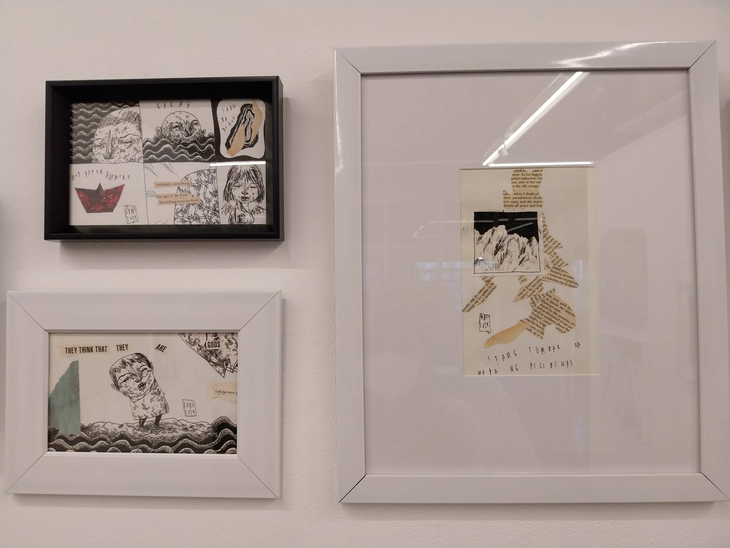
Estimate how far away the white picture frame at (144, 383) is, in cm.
42.0
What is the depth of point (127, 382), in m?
0.412
